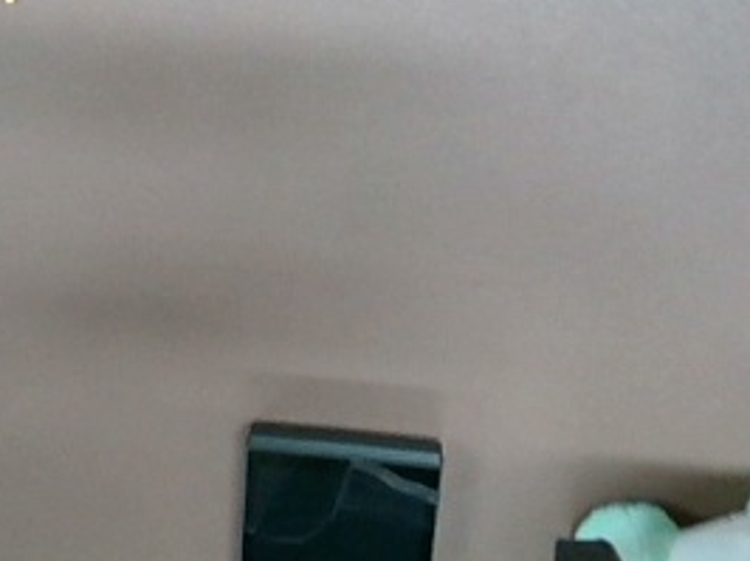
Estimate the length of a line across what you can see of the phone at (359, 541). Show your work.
Physical span ≈ 7.1 cm
Endpoints: (240, 530), (433, 549)
Apparent span = √((433 − 240)² + (549 − 530)²) = 194 px
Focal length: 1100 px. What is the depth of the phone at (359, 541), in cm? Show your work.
Depth = focal length × physical span ÷ apparent span = 1100 × 7.1 ÷ 194 = 40.3 cm
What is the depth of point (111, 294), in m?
0.398
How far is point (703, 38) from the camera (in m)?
0.363
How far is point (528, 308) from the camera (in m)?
0.385
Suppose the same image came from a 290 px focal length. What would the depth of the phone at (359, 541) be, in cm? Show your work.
Depth = focal length × physical span ÷ apparent span = 290 × 7.1 ÷ 194 = 10.6 cm
